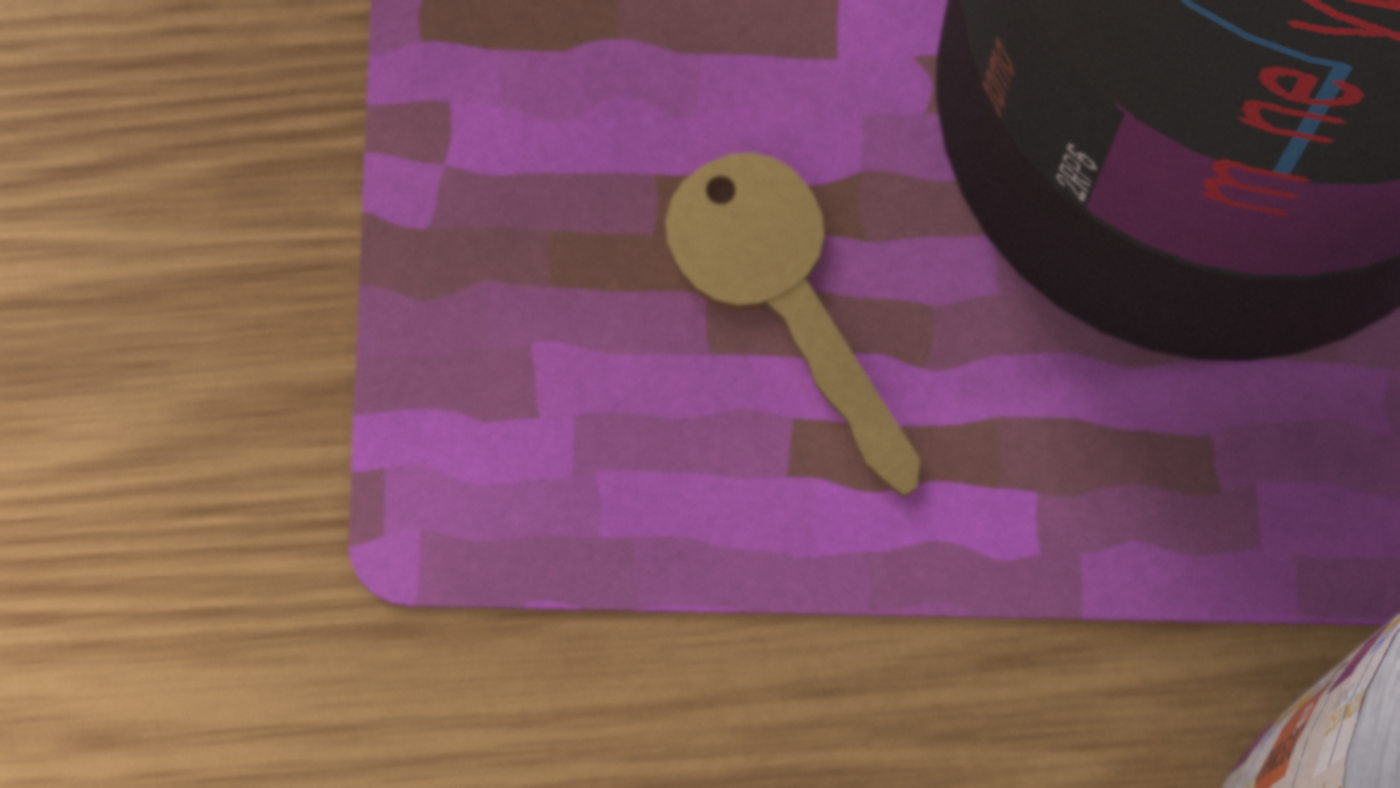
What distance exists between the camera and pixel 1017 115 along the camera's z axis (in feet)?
1.366

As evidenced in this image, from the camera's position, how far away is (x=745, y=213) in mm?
460

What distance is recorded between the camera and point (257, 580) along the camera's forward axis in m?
0.452

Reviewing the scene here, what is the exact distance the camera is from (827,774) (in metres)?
0.447

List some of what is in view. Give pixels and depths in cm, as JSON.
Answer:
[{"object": "key", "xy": [773, 273], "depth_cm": 45.8}]

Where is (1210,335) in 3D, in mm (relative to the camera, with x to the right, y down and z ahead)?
(65, -7, 447)

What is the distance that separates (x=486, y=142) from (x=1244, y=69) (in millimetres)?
138

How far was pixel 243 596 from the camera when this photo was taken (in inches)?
17.77

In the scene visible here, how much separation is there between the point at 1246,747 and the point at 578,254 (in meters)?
0.107

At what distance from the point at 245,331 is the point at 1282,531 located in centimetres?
13.7

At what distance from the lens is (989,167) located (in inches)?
17.41

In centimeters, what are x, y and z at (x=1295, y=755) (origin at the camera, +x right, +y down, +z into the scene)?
(6.4, 3.9, 37.8)

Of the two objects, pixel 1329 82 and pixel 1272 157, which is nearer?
pixel 1329 82

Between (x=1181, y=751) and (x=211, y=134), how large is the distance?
5.92 inches

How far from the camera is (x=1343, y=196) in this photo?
387 mm

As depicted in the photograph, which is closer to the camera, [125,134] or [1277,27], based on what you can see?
[1277,27]

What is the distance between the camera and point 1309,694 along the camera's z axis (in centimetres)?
40.6

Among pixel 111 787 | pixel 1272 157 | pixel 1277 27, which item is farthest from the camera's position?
pixel 111 787
